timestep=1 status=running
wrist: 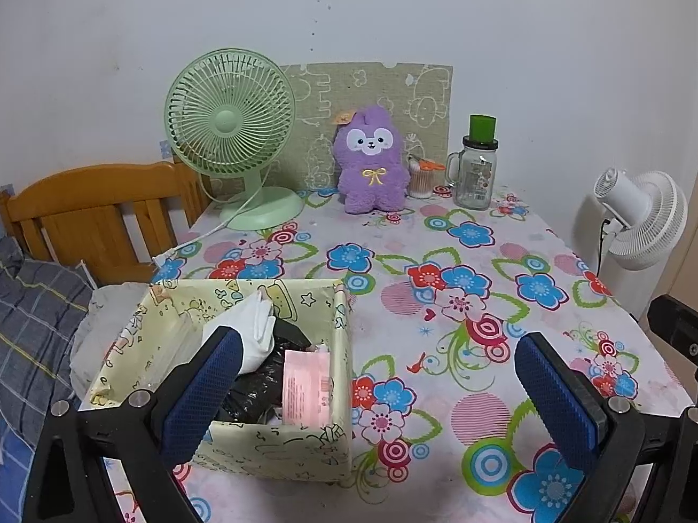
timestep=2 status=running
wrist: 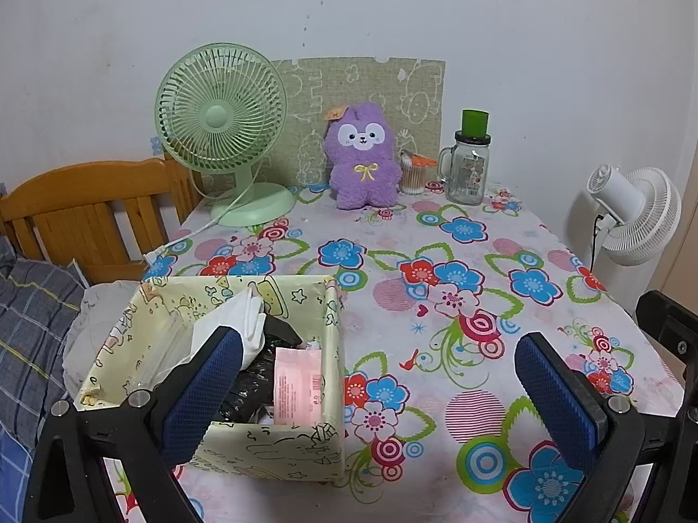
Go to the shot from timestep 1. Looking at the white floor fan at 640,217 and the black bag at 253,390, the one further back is the white floor fan.
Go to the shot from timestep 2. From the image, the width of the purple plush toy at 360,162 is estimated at twelve centimetres.
